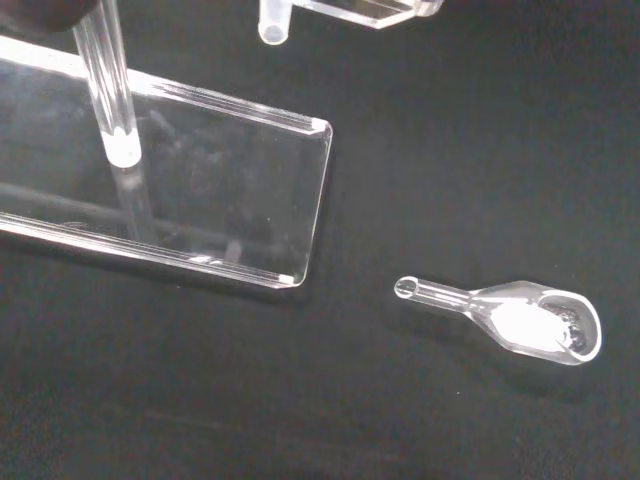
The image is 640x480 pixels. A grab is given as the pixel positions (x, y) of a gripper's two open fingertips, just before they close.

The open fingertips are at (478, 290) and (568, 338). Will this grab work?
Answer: No

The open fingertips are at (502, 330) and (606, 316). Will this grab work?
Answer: No

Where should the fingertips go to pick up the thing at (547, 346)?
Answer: [[509, 266], [538, 364]]

